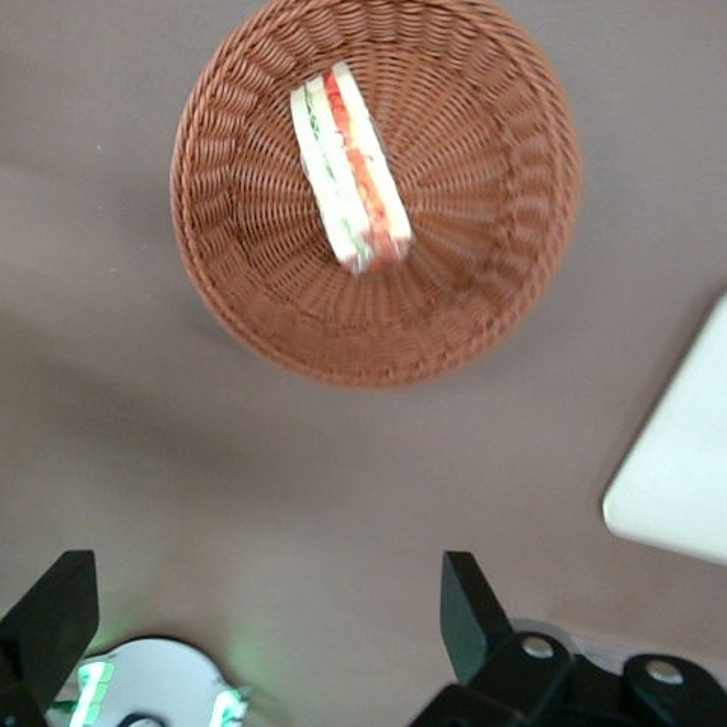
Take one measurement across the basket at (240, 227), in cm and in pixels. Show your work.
Physical size ≈ 29.3 cm
Edges: (171, 193), (576, 193)
Size in the image = 576 - 171 = 405 px
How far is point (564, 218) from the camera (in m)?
0.427
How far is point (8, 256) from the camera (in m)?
0.510
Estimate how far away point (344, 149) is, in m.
0.387
